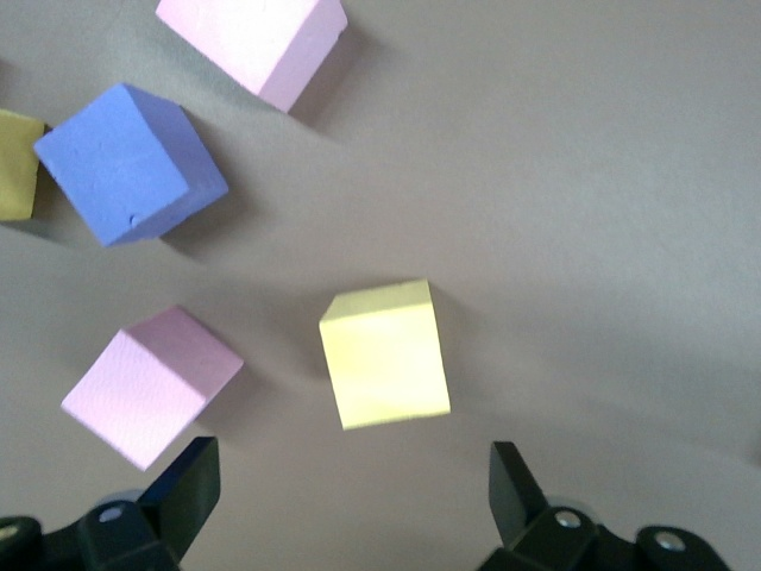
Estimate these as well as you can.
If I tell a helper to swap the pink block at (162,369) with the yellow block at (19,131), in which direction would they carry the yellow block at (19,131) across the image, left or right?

right

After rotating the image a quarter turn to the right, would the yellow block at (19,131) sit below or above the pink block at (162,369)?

above

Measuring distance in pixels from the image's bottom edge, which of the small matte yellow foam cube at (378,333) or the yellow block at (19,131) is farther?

the yellow block

